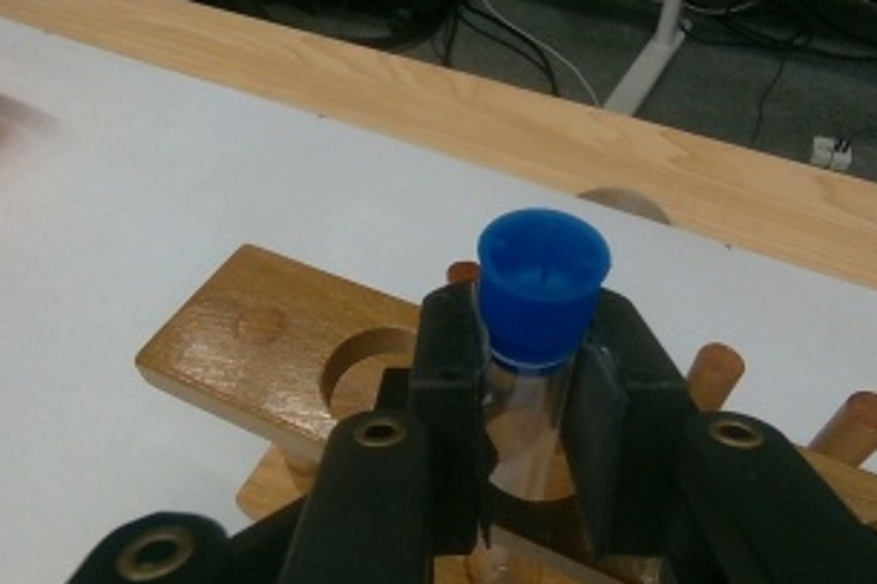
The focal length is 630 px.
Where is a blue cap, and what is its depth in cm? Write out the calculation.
Position in the image: (542, 254)
Edge pixels: (543, 211), (543, 366)
Size in pixels = 366 - 211 = 155 px
Physical size ≈ 1.9 cm
Distance = focal length × physical size / size in pixels = 630 × 1.9 / 155 = 7.7 cm
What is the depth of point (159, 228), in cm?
26.3
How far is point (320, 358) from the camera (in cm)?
11.7
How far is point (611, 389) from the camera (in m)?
0.076
